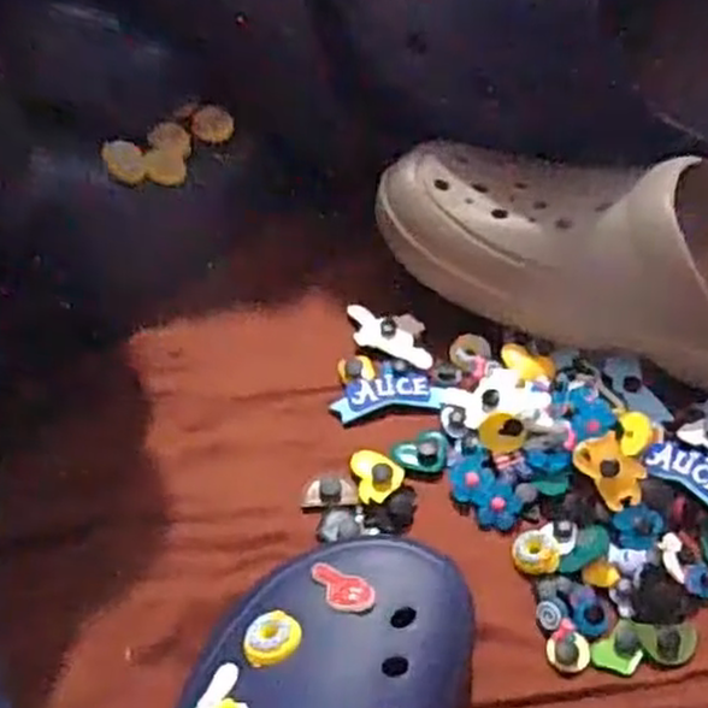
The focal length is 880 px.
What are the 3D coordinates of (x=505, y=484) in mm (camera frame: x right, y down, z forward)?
(80, 70, 460)

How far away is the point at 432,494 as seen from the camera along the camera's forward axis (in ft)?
1.51

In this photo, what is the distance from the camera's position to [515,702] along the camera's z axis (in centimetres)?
39.8

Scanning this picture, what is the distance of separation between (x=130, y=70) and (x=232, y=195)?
8.5 centimetres

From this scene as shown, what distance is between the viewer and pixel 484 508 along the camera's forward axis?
0.46m

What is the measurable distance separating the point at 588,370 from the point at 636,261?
7.1cm

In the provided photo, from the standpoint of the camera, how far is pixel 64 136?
0.48 m

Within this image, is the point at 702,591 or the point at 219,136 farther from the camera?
the point at 219,136

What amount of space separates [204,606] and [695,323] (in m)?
0.29

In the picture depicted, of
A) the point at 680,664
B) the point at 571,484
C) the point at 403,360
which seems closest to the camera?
the point at 680,664

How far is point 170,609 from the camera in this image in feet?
1.37

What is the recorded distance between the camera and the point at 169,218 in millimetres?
531

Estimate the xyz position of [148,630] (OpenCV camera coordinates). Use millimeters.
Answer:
(-98, 132, 412)

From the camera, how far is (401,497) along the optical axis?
459 mm

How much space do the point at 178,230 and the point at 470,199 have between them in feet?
0.55

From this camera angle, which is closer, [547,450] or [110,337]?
[547,450]

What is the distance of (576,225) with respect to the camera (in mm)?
478

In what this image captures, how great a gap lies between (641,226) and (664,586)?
0.597 feet

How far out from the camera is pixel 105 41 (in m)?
0.48

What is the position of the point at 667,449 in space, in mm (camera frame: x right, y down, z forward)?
(167, 51, 458)

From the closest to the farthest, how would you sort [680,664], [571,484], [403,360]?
[680,664]
[571,484]
[403,360]

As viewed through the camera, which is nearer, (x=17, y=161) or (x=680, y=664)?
(x=680, y=664)

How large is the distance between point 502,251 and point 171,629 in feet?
0.86
